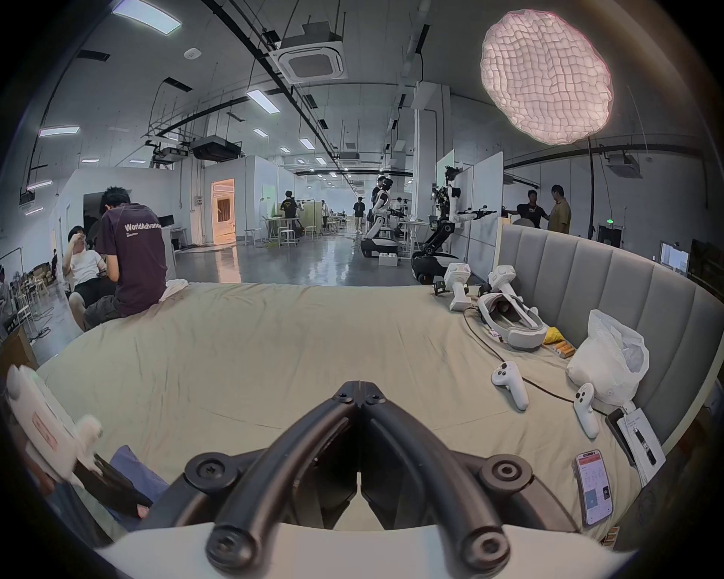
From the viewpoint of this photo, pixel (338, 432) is 7.3 centimetres away.
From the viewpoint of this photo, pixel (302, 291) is 94.5 centimetres away.
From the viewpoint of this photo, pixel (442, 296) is 92.7 centimetres away.
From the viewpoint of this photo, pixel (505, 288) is 78.8 centimetres away.
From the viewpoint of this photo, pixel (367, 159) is 675.8 centimetres away.
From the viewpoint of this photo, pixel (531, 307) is 71.1 centimetres away.
